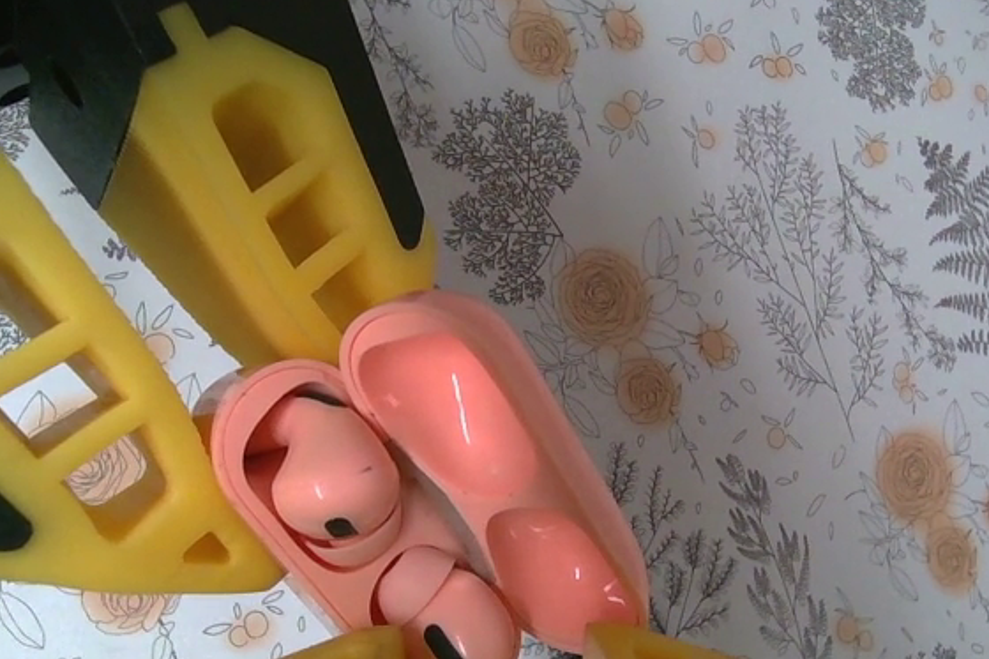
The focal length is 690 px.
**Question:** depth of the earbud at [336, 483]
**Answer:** 7.7 cm

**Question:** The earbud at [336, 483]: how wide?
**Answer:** 1.3 cm

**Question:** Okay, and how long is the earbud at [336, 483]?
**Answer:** 1.9 cm

